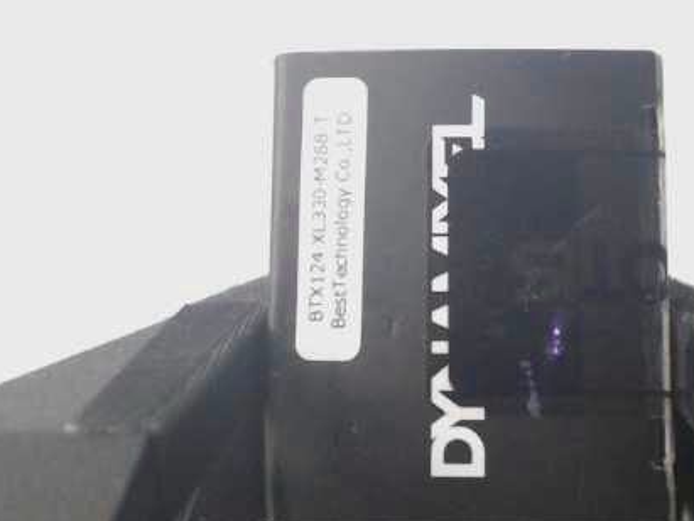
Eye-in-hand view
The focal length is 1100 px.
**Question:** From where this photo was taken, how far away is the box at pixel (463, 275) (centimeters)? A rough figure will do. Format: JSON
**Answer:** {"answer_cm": 13}

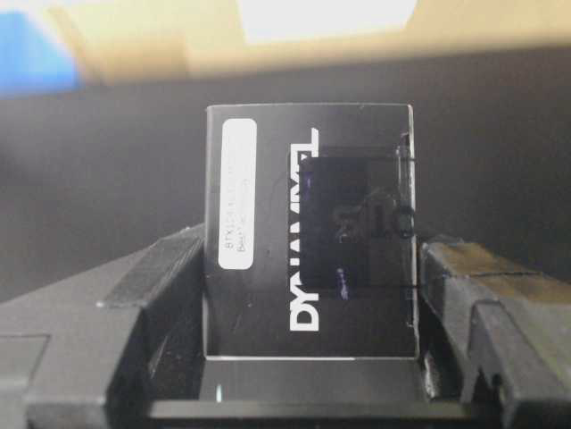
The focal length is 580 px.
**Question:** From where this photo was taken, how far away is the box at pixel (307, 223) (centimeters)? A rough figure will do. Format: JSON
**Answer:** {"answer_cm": 13}

